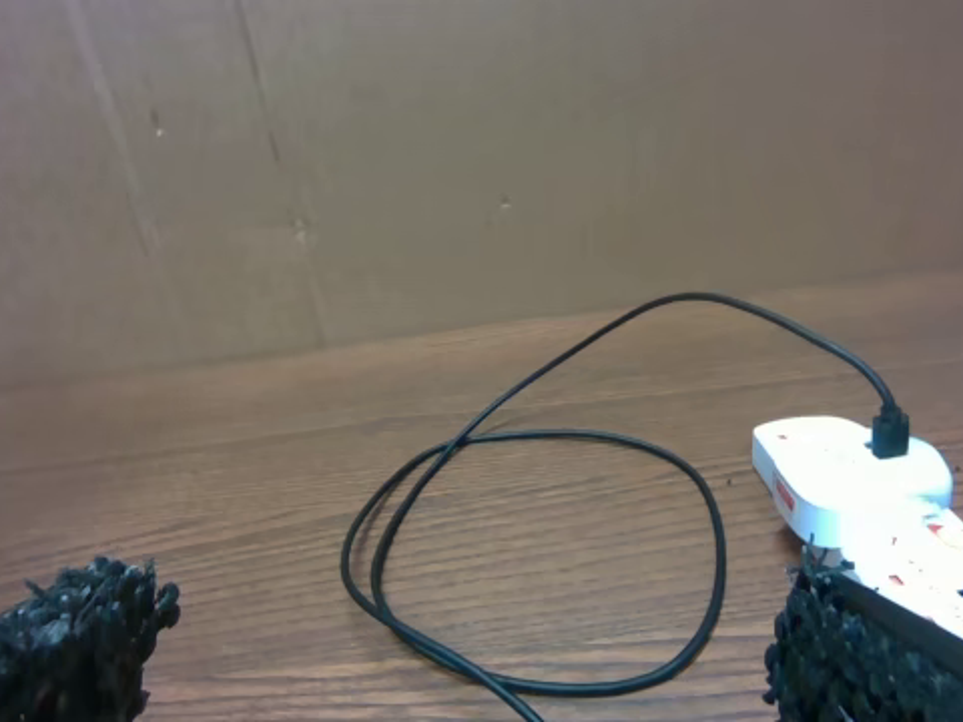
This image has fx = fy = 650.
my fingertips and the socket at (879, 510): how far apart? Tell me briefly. About 10.1 inches from the socket at (879, 510).
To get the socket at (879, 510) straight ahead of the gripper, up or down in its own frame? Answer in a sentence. It's down in the gripper's frame.
